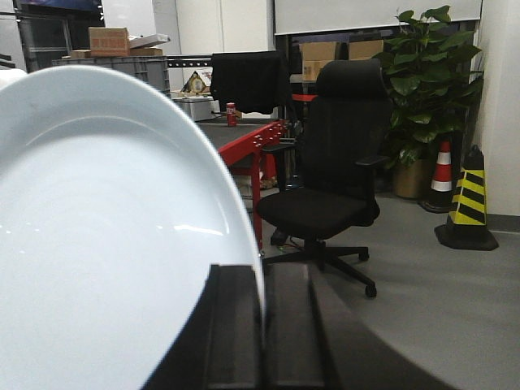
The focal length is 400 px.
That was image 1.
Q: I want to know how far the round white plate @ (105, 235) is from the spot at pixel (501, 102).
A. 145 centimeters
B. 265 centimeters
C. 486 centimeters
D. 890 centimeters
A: B. 265 centimeters
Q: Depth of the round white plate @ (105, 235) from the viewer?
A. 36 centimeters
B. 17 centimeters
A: B. 17 centimeters
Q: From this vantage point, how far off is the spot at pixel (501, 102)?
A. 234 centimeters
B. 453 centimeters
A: A. 234 centimeters
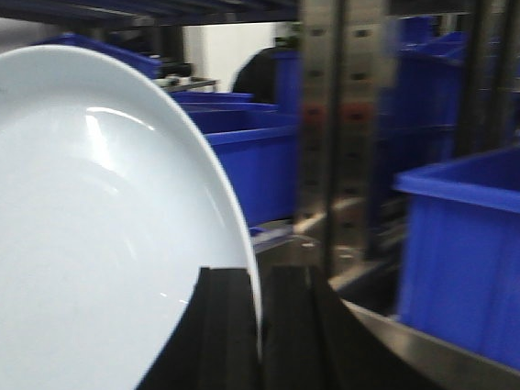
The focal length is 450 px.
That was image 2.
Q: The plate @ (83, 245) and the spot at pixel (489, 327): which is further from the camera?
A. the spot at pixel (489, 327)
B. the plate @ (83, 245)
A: A. the spot at pixel (489, 327)
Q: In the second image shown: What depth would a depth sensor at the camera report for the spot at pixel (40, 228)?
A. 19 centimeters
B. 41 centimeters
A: A. 19 centimeters
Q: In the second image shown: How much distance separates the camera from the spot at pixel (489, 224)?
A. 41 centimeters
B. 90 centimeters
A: A. 41 centimeters
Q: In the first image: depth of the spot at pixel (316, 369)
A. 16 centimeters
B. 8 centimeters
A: B. 8 centimeters
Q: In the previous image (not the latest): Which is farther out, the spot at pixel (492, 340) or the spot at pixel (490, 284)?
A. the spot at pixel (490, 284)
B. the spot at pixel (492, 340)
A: A. the spot at pixel (490, 284)
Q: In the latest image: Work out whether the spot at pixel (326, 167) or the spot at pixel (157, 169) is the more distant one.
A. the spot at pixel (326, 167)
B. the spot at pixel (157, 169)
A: A. the spot at pixel (326, 167)
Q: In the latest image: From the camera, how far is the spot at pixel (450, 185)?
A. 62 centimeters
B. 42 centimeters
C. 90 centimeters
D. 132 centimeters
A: B. 42 centimeters
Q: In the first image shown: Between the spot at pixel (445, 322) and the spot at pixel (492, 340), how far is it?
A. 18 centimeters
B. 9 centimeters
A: A. 18 centimeters
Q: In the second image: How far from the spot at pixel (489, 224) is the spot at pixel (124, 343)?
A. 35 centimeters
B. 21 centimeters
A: A. 35 centimeters
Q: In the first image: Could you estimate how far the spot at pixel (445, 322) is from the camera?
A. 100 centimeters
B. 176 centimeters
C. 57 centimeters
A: B. 176 centimeters
